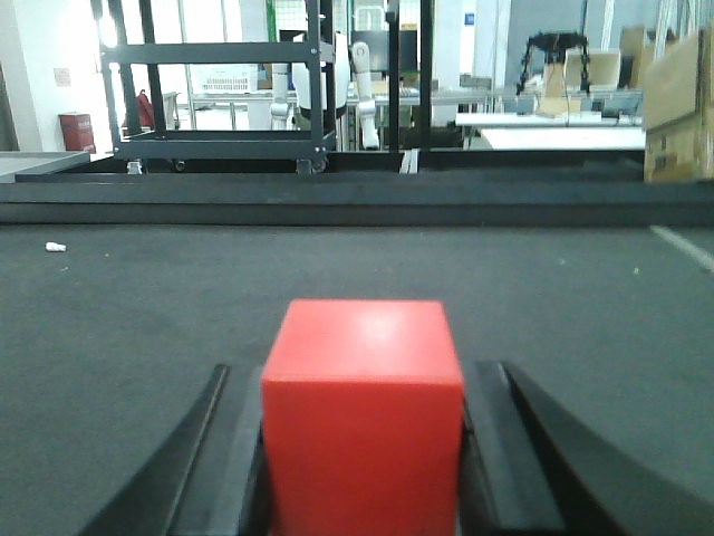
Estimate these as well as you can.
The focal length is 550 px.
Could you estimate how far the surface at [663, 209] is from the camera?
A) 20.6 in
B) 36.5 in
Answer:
B
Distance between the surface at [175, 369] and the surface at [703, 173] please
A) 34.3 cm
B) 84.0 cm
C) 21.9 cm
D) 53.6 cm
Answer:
B
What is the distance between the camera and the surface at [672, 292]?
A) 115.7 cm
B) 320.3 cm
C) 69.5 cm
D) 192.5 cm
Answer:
C
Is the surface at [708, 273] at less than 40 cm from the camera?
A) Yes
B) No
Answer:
B
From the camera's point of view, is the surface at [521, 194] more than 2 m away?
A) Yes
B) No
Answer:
B
